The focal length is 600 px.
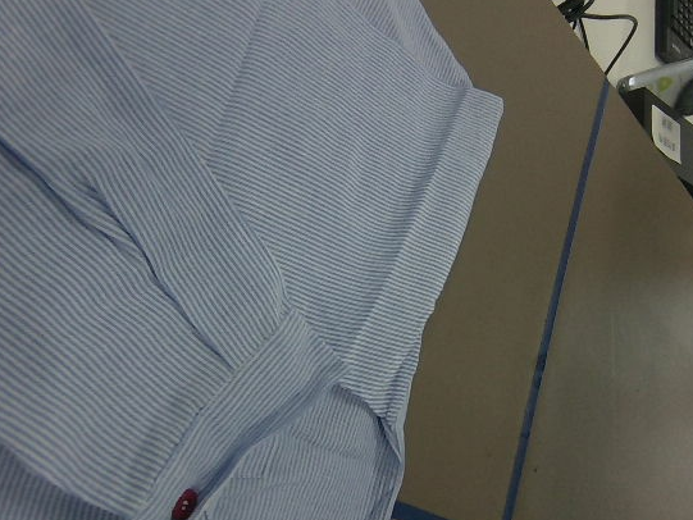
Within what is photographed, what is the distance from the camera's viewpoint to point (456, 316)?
0.375 m

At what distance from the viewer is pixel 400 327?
1.079ft

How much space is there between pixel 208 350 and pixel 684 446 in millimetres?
536

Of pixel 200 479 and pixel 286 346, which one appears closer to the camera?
pixel 200 479

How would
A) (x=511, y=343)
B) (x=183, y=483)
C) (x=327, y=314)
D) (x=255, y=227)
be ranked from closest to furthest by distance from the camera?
1. (x=183, y=483)
2. (x=255, y=227)
3. (x=327, y=314)
4. (x=511, y=343)

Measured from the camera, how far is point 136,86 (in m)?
0.246

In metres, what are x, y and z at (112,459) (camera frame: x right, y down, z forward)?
(-0.089, 0.075, 0.223)

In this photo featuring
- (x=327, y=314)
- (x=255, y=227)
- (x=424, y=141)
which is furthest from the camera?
(x=424, y=141)

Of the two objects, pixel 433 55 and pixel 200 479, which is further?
pixel 433 55

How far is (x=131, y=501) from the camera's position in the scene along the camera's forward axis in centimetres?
22.6

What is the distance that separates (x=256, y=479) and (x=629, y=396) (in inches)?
14.94

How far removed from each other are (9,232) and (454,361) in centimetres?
25.6

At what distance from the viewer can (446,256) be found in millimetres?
355

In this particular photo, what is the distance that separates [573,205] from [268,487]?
333 millimetres

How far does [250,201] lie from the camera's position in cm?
27.7

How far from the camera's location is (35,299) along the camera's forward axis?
212 mm

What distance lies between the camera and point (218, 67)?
273mm

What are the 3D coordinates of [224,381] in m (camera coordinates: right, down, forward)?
(-0.053, 0.053, 0.257)

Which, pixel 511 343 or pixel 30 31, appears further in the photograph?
pixel 511 343

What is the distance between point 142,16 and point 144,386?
153mm

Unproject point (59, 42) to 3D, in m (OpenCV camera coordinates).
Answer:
(-0.110, -0.083, 0.229)

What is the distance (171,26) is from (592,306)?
1.256ft

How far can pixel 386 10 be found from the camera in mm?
349
